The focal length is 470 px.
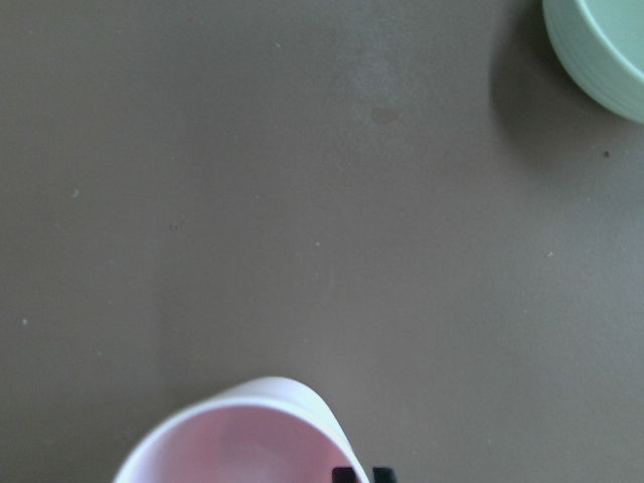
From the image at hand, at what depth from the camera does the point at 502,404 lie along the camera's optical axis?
0.696 ft

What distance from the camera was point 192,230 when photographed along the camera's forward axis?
0.22 metres

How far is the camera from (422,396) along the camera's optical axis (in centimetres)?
21.1

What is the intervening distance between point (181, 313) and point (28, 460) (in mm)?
90

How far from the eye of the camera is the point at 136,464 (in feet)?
0.61

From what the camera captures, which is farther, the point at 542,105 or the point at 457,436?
the point at 542,105

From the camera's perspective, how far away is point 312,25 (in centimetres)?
23.1

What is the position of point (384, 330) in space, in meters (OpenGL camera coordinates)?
(0.028, -0.042, -0.214)

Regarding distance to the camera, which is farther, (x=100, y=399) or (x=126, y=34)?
(x=126, y=34)

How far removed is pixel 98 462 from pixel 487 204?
0.21 meters

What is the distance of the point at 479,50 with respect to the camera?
233 mm

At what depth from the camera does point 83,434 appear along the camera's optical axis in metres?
0.20

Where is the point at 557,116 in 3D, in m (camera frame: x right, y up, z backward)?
(0.116, 0.061, -0.230)

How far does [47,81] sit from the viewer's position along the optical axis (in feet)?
0.73

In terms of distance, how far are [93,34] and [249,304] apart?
0.500 feet

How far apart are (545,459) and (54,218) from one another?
0.820 ft

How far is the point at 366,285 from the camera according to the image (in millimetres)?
217

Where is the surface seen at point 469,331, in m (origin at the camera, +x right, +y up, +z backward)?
(0.068, -0.042, -0.215)

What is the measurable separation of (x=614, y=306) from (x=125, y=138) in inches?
9.64

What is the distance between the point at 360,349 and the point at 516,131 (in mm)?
130
